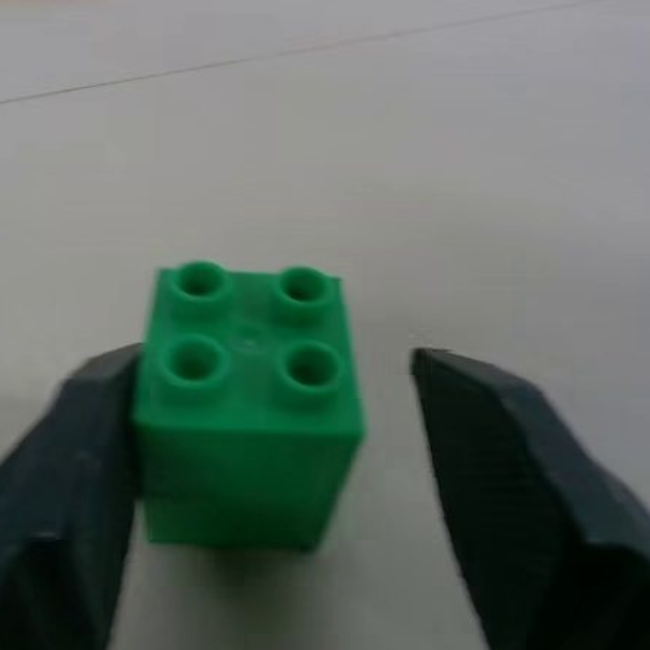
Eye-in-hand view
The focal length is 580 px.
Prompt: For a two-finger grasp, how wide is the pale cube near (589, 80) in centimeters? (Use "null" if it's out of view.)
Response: null

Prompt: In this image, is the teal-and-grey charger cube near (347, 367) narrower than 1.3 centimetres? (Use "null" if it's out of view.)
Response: null

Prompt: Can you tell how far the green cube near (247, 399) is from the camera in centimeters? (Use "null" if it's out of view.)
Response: Around 7.8 centimetres

